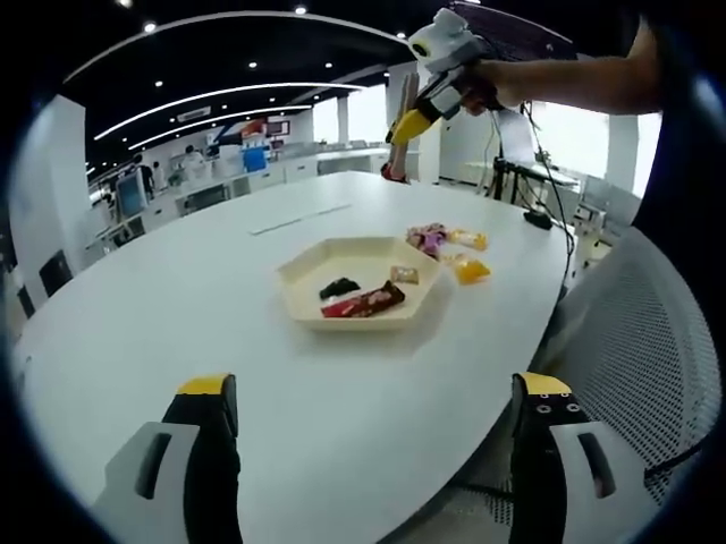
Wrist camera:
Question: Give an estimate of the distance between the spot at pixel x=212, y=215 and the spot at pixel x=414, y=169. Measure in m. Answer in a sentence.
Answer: The distance separating the spot at pixel x=212, y=215 and the spot at pixel x=414, y=169 is roughly 3.888 meters.

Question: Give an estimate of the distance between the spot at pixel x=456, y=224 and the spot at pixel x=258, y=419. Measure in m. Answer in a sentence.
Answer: The distance separating the spot at pixel x=456, y=224 and the spot at pixel x=258, y=419 is roughly 0.537 meters.

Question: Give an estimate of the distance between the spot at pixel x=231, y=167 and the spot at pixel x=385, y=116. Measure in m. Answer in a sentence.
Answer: The distance separating the spot at pixel x=231, y=167 and the spot at pixel x=385, y=116 is roughly 4.163 meters.

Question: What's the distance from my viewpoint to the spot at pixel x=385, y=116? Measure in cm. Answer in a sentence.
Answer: The range from the camera to the spot at pixel x=385, y=116 is 472.0 centimeters.

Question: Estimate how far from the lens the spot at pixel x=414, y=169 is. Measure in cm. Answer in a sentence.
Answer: The distance between the lens and the spot at pixel x=414, y=169 is 397.4 centimeters.

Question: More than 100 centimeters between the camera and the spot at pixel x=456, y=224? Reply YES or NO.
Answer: NO.

